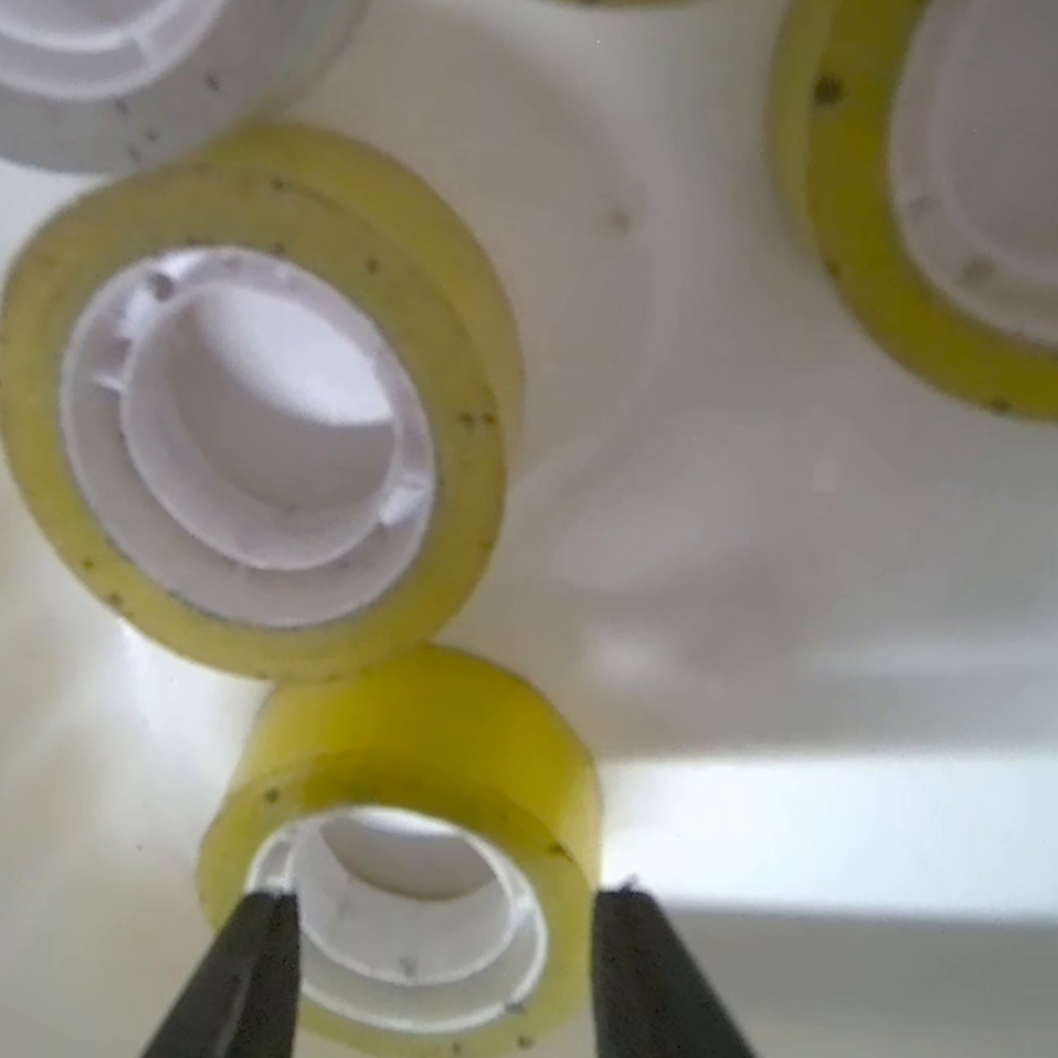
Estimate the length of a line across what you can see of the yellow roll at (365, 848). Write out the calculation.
Physical size ≈ 4.2 cm
Edges: (208, 834), (598, 870)
Apparent size = √((598 - 208)² + (870 - 834)²) = 392 px
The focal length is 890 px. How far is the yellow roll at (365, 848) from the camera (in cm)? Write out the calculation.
Distance from the camera = focal length × physical size / apparent size = 890 × 4.2 / 392 = 9.5 cm
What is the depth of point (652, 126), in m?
0.081
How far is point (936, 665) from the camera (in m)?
0.099
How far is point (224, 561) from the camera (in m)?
0.090
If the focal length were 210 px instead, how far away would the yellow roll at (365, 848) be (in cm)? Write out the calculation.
Distance from the camera = focal length × physical size / apparent size = 210 × 4.2 / 392 = 2.2 cm
